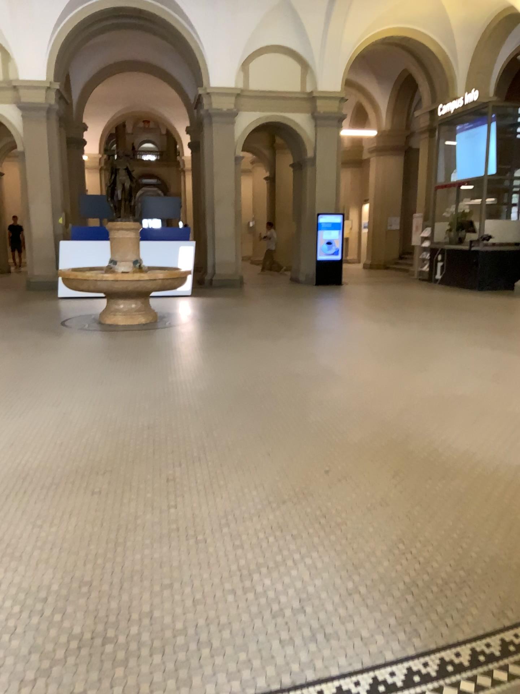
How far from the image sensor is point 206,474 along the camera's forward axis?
3.31m

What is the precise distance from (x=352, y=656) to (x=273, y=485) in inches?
52.2

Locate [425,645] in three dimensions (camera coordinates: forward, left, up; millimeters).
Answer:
(1947, -553, -1010)

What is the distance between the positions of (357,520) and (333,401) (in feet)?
6.35

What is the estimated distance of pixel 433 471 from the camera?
3.34 meters

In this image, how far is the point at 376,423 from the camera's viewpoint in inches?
165

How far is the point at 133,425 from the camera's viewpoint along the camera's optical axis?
4.12 metres

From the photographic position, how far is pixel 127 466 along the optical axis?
11.2 ft

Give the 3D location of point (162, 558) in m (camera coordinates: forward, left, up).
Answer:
(2.47, 0.42, -0.91)

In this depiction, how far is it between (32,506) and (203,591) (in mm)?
1138

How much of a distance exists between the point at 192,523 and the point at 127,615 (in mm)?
695

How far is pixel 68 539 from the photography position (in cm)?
261

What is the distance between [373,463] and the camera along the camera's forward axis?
3461 millimetres

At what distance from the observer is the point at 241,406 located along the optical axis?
4.55 m

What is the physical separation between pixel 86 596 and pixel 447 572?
1.44m

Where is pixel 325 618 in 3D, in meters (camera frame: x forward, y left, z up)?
(2.09, -0.23, -0.99)

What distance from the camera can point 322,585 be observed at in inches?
89.9
